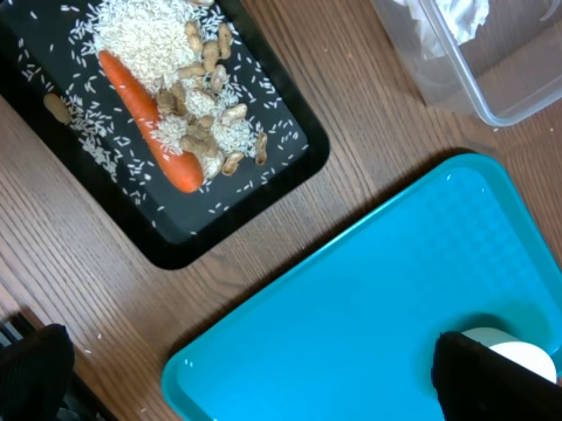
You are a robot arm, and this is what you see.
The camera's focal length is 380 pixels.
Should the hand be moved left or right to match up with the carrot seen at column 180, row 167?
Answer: left
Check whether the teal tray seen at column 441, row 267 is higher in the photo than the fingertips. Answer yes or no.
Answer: yes
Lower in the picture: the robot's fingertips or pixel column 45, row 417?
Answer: pixel column 45, row 417
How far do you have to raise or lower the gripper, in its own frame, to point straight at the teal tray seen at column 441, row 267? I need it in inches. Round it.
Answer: 6 in down
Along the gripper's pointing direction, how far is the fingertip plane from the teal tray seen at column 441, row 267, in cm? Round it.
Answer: about 26 cm
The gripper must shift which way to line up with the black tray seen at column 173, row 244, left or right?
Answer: left
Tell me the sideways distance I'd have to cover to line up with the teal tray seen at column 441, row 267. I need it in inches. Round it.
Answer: 8 in right
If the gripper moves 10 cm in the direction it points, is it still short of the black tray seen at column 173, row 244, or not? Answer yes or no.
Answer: yes
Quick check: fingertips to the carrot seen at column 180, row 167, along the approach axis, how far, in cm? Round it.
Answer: about 24 cm
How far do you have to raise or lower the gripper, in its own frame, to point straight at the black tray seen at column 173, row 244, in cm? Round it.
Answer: 12 cm down
